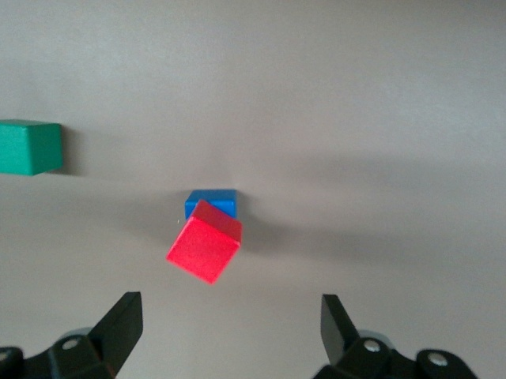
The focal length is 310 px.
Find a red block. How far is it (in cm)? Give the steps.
Position in the image: (208, 242)
Opposite edges: (190, 272), (224, 214)
Size in the image = sqrt((224 - 190)^2 + (272 - 214)^2) = 67 px
Real size: about 6.3 cm
Distance from the camera = focal length * real size / size in the image = 310 * 6.3 / 67 = 29.1 cm
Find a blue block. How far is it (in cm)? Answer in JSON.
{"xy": [224, 199], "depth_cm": 31.2}
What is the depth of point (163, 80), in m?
0.319
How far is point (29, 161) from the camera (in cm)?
29.3
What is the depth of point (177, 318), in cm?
39.1
